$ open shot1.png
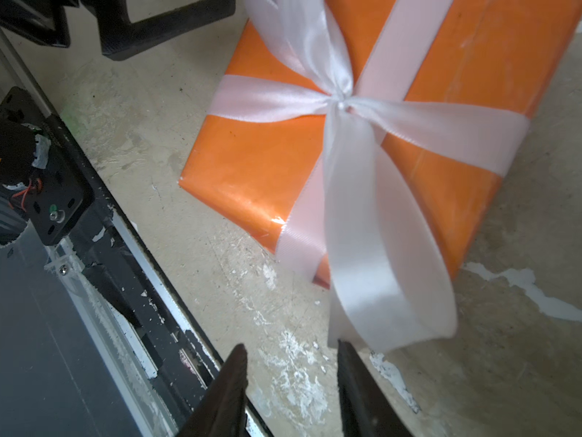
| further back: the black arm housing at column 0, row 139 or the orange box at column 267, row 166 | The black arm housing. |
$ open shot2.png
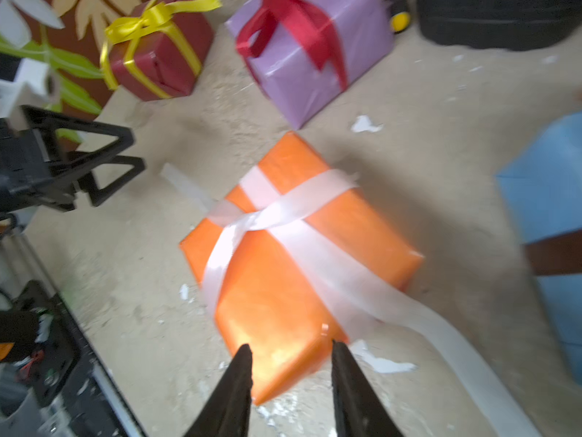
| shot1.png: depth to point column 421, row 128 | 95 mm. |
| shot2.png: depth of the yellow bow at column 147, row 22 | 382 mm. |
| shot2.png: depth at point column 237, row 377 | 75 mm. |
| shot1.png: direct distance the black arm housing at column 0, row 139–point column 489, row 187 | 385 mm. |
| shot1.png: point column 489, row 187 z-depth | 90 mm. |
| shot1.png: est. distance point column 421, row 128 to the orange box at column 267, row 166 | 64 mm. |
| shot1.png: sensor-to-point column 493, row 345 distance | 145 mm. |
